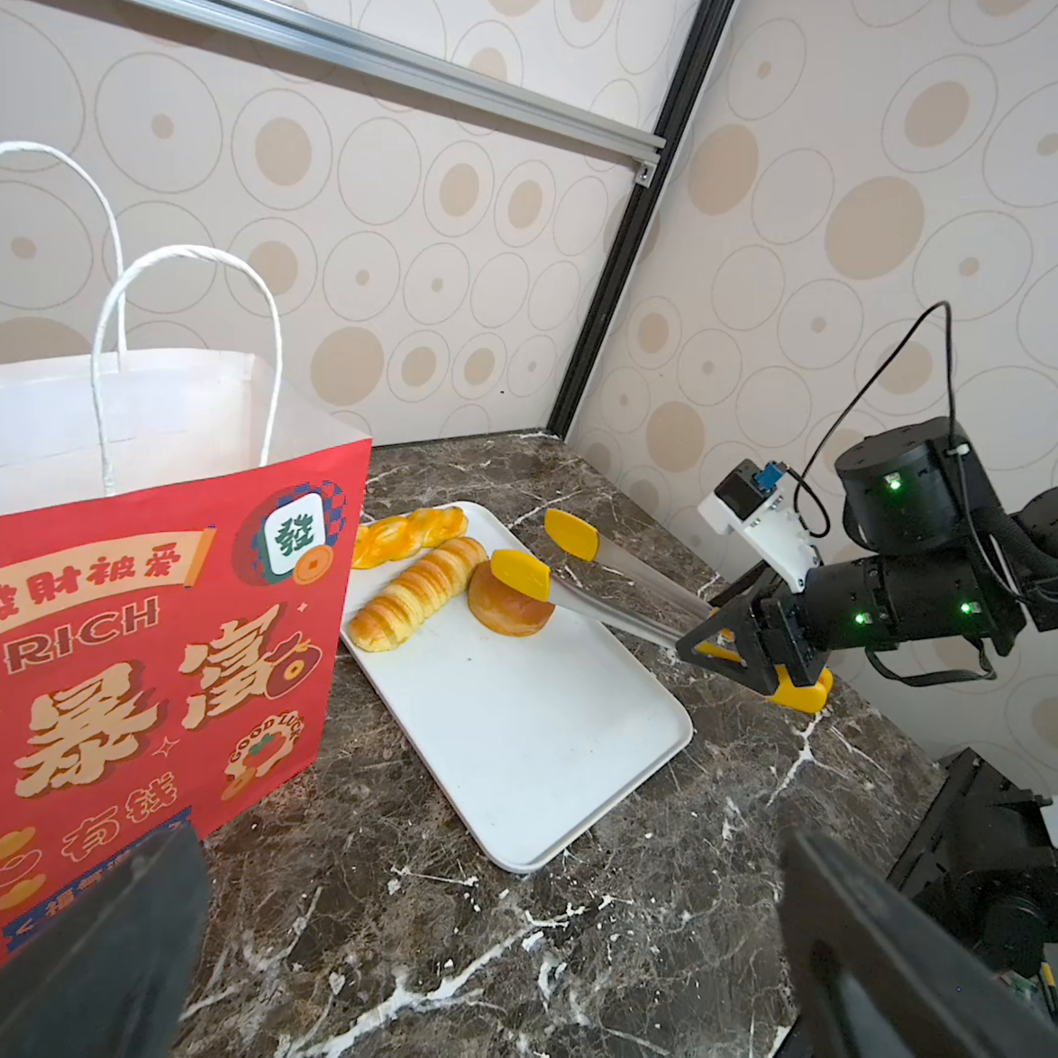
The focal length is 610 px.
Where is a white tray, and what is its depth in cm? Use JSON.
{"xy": [536, 722], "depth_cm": 56.0}
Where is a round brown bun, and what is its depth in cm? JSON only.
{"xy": [506, 609], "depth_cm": 62.5}
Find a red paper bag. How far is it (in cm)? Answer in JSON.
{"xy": [92, 549], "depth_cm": 22.8}
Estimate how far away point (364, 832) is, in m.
0.440
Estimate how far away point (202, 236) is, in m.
0.610
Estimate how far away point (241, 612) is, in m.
0.308
